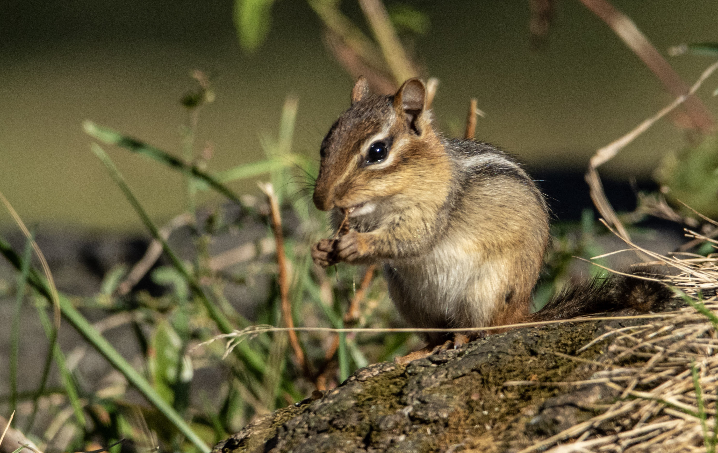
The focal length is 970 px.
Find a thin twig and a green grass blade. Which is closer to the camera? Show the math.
Thin twig: pixel (272, 329), depth ≈ 36.5 cm
Green grass blade: pixel (179, 264), depth ≈ 46.0 cm
Comparison: 36.5 < 46.0
Closer: thin twig
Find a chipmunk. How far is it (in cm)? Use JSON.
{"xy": [444, 220], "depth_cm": 42.1}
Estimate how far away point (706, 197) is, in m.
0.528
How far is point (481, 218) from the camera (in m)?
0.422
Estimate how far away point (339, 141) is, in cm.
39.9
